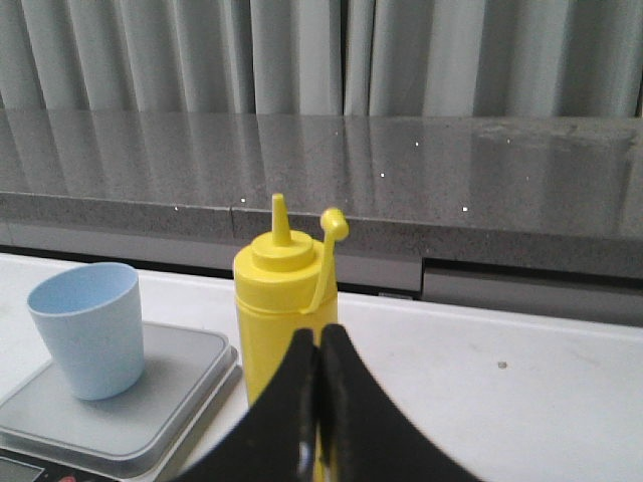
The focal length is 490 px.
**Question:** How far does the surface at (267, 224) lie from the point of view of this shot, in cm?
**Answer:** Around 58.1 centimetres.

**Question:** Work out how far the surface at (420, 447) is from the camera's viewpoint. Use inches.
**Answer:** The depth is 2.7 inches.

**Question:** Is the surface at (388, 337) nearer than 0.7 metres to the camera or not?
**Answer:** yes

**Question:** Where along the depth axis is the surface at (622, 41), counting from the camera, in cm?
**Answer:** It's 95.2 centimetres away.

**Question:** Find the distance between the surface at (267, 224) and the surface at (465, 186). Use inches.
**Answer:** Just about 10.1 inches.

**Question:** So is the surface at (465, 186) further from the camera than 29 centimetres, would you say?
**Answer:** yes

